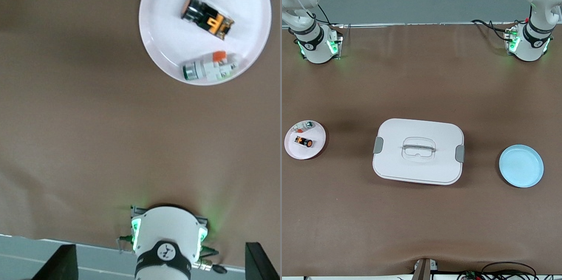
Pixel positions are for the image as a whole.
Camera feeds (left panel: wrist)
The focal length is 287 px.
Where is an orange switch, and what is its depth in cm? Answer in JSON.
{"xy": [207, 16], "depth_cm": 37.1}
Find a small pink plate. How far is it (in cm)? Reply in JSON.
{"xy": [167, 36], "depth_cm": 42.2}
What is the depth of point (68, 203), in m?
0.698
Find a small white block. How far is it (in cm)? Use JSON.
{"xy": [210, 68], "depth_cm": 42.2}
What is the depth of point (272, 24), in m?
0.407
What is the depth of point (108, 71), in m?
0.474
